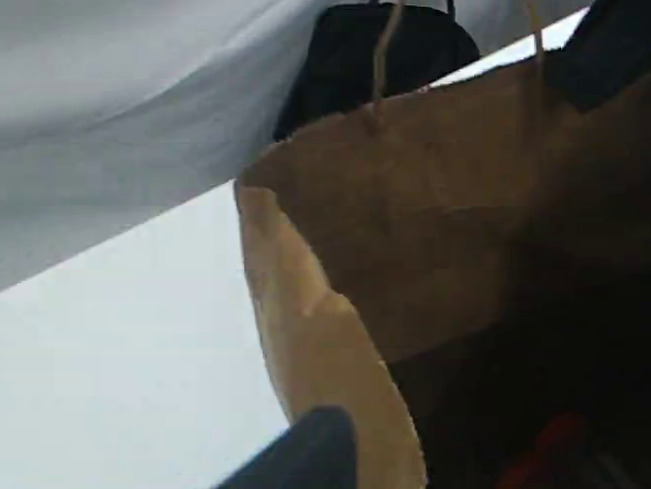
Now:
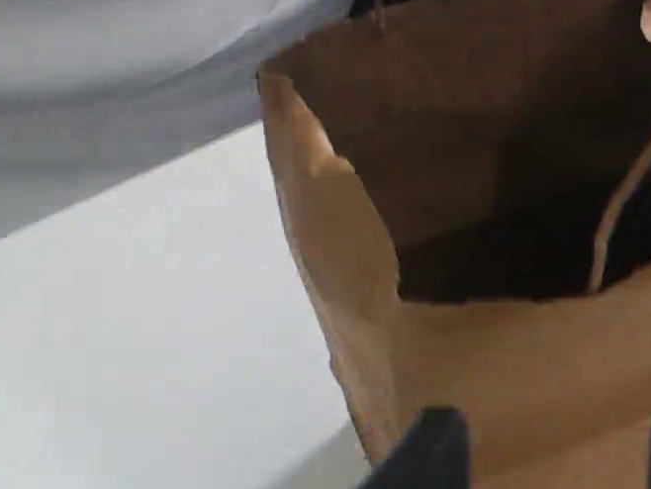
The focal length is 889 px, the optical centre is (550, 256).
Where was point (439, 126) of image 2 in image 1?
[441, 225]
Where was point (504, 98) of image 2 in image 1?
[514, 193]
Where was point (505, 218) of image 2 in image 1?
[510, 319]
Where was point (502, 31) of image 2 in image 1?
[515, 121]
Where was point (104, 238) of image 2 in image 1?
[47, 319]
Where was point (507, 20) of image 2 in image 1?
[521, 110]
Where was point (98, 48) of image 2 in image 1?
[43, 85]
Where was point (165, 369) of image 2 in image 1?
[117, 478]
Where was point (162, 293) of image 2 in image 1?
[113, 385]
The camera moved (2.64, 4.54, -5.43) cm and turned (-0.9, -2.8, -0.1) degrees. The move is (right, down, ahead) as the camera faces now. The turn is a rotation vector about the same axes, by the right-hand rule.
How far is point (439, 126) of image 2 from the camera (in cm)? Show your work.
Match in image 1: (441, 225)
Lens distortion: small
With the camera's turn undone = (441, 225) rotated by (0.9, 2.8, 0.1) degrees = (485, 211)
Disparity in y = 211 - 126 = 85 px
Pixels from centre = 211 - 256 = -45 px
Depth = (focal length × move down - pixels from centre × move ahead) / disparity = (889 × 4.54 - (-45) × (-5.43)) / 85 = (4036.06 - 244.35) / 85 = 3791.71 / 85 = 44.6 cm
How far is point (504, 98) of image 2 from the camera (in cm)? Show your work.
Match in image 1: (514, 193)
Lens distortion: small
With the camera's turn undone = (514, 193) rotated by (0.9, 2.8, 0.1) degrees = (558, 179)
Disparity in y = 179 - 98 = 81 px
Pixels from centre = 179 - 256 = -77 px
Depth = (focal length × move down - pixels from centre × move ahead) / disparity = (889 × 4.54 - (-77) × (-5.43)) / 81 = (4036.06 - 418.11) / 81 = 3617.95 / 81 = 44.7 cm
